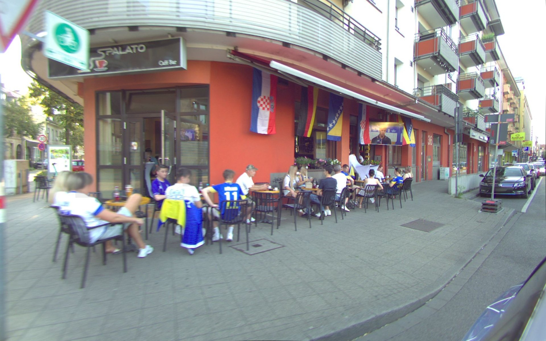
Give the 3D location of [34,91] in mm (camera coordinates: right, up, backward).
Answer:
(-17169, 5306, -20638)

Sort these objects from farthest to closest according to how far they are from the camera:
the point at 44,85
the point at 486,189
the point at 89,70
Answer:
the point at 486,189 → the point at 44,85 → the point at 89,70

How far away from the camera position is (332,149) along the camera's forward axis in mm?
10544

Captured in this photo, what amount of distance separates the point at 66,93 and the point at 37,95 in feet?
44.8

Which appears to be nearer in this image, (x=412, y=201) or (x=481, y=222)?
(x=481, y=222)

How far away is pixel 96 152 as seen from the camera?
778 cm

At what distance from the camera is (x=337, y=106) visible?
9513 millimetres

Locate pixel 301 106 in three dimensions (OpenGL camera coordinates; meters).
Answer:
(0.91, 1.68, -8.19)

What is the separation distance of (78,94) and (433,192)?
14.0 m

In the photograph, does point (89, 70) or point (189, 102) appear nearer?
point (89, 70)

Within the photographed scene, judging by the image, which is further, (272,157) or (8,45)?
(272,157)

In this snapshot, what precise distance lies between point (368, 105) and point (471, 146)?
73.1 ft

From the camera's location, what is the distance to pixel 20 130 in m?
39.7

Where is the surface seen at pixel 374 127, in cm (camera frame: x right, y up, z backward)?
(453, 165, -1214)

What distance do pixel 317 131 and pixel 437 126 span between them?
477 inches

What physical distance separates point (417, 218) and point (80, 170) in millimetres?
7527

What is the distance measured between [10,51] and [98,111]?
6.37 meters

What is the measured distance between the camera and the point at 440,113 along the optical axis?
1567 centimetres

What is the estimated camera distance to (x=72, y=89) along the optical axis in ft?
32.8

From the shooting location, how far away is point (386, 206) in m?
8.93

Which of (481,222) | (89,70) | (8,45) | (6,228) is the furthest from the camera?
(481,222)

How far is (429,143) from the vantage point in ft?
57.3

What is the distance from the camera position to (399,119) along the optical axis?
13.3m
